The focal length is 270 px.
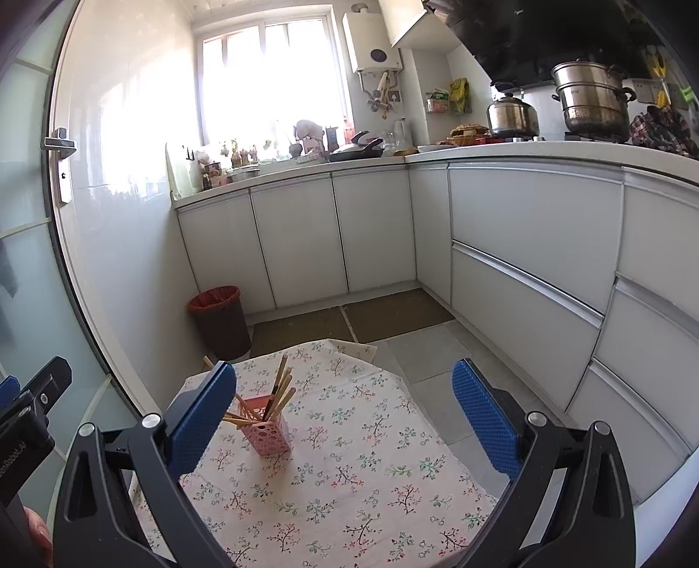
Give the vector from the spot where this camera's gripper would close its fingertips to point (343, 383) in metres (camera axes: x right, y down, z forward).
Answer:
(-0.004, 0.187, 0.480)

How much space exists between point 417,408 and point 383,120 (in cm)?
181.3

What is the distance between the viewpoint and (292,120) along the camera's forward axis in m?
1.61

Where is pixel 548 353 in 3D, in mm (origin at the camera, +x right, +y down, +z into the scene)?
(582, 185, 589)

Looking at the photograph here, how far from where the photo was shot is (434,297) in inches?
56.71

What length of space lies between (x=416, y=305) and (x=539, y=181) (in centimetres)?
97.7

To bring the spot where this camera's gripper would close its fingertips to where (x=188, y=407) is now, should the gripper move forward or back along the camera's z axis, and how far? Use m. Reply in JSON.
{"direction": "back", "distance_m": 0.056}

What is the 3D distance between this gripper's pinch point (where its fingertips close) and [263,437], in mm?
397

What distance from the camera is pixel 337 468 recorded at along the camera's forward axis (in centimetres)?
39.8

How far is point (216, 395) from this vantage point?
0.294 feet

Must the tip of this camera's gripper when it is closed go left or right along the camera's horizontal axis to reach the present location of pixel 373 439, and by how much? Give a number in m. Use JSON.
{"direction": "right", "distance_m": 0.053}

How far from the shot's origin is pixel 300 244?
1.32 m

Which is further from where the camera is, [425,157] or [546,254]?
[425,157]

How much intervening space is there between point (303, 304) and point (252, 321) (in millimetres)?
306

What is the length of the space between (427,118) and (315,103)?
0.81 metres

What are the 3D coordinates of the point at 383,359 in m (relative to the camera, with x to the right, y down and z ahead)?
(0.157, 0.285, 1.058)

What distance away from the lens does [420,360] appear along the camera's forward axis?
1.01 m

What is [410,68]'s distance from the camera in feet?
4.23

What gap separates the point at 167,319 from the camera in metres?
0.91

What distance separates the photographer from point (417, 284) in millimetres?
1548

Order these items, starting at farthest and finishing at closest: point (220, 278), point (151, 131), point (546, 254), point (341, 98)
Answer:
point (341, 98)
point (220, 278)
point (151, 131)
point (546, 254)

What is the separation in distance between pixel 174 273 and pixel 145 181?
0.43 metres

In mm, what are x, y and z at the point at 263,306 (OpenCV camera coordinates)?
(-441, 98, 1408)

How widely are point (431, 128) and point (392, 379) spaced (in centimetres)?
151.3

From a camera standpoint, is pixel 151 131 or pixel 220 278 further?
pixel 220 278

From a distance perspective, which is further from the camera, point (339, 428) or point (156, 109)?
point (156, 109)

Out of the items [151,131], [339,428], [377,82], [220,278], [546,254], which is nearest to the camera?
[339,428]
